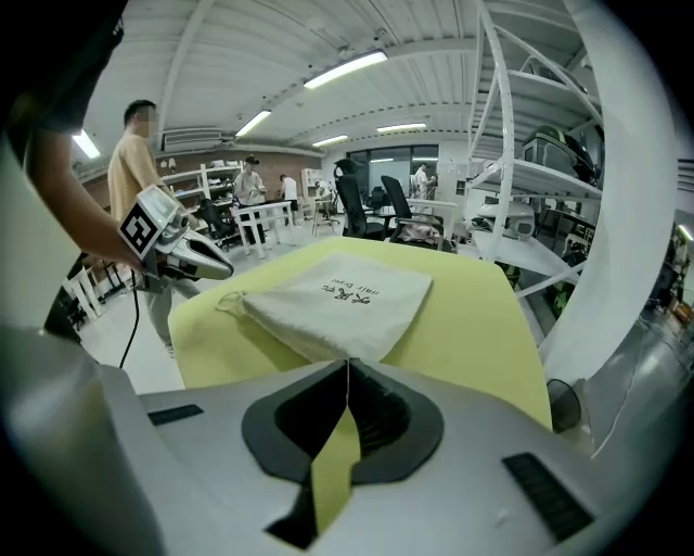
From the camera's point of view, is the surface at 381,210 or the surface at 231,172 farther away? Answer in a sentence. The surface at 381,210 is more distant.
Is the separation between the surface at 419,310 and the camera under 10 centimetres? no
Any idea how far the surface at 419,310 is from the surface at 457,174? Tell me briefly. Roughly 551 centimetres.
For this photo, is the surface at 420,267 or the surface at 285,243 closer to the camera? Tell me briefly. The surface at 420,267, by the look of it.
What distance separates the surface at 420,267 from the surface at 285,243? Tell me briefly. Roughly 314 centimetres.
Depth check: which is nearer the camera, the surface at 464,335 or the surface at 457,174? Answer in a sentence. The nearer one is the surface at 464,335.
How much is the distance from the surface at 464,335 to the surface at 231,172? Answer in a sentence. I get 522 centimetres.
